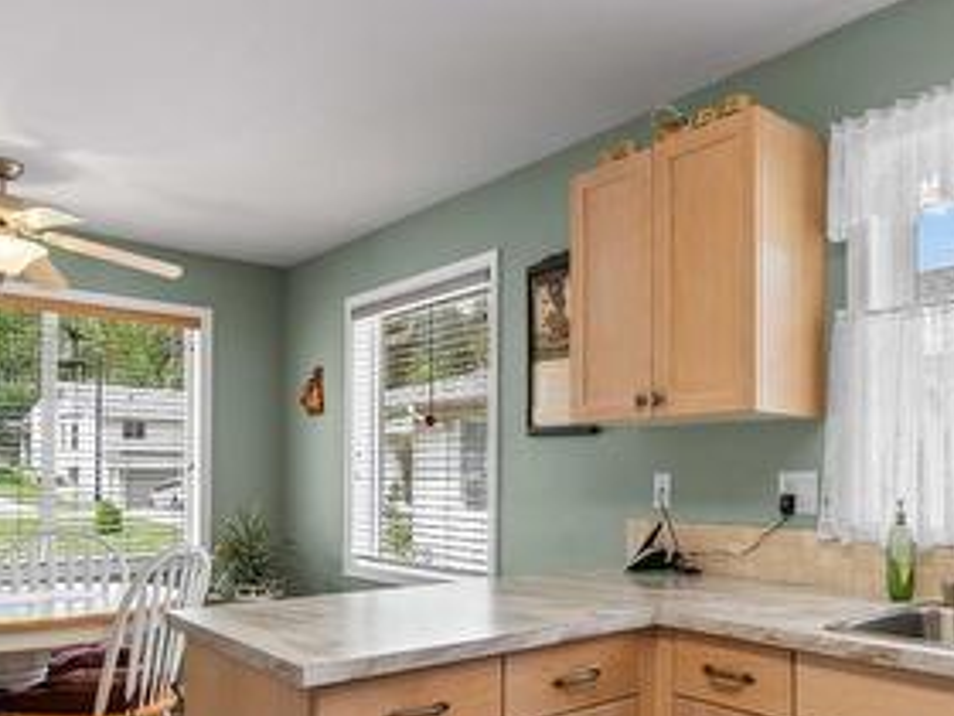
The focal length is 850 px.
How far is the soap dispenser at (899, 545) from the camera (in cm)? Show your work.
Endpoints: (901, 500), (901, 603)
True size ≈ 24.9 cm
Size in the image = 603 - 500 = 103 px
Depth = focal length · true size / size in the image = 850 · 24.9 / 103 = 205.5 cm
